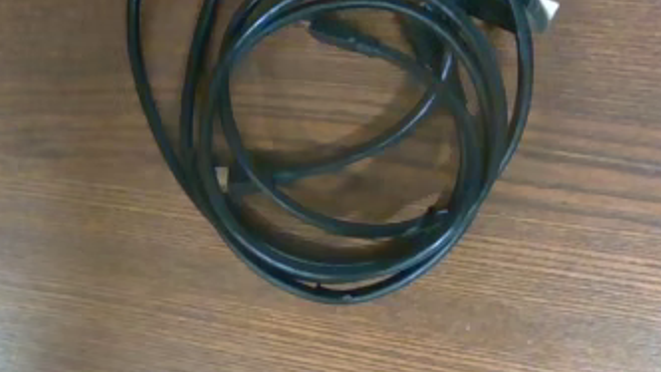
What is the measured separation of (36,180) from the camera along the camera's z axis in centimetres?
29.4

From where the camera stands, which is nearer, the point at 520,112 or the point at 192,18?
the point at 520,112

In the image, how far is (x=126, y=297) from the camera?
286 mm

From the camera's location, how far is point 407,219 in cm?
27.2

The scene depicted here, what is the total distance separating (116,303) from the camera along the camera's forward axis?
0.29 metres

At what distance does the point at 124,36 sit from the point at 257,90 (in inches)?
2.69

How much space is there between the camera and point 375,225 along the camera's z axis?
0.27 meters

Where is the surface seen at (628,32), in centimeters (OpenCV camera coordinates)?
(11.4, -5.9, 26.4)

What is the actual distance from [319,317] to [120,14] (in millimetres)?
163

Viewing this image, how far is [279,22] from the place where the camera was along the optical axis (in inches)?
10.47

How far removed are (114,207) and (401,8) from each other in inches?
5.96

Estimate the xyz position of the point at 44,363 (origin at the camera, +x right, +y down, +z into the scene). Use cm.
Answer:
(-13.5, 8.4, 29.0)

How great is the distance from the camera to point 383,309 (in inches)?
10.69

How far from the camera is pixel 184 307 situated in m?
0.28

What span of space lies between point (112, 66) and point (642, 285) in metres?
0.24

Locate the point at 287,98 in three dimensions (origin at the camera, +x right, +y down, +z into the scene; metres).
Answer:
(-0.019, -0.037, 0.280)

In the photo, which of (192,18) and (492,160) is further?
(192,18)

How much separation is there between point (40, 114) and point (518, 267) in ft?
0.73

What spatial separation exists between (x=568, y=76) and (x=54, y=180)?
22.7 centimetres

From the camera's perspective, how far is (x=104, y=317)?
11.31 inches

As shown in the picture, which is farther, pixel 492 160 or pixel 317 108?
pixel 317 108
